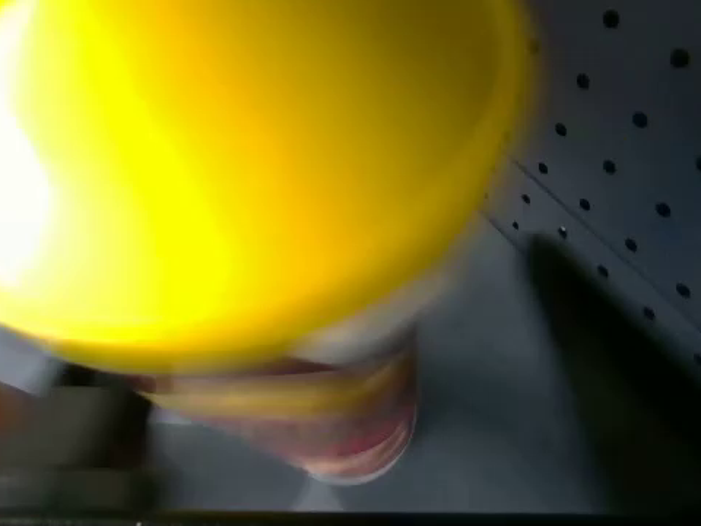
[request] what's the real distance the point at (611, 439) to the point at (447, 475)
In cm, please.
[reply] 7.4 centimeters
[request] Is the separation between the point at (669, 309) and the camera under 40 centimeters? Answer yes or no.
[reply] yes
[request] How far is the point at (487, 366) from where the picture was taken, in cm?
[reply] 24.1 centimeters
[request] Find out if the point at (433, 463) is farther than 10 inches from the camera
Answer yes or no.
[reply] no
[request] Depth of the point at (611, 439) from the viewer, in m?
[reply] 0.222 meters
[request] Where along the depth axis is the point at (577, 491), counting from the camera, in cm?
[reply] 21.4 centimeters
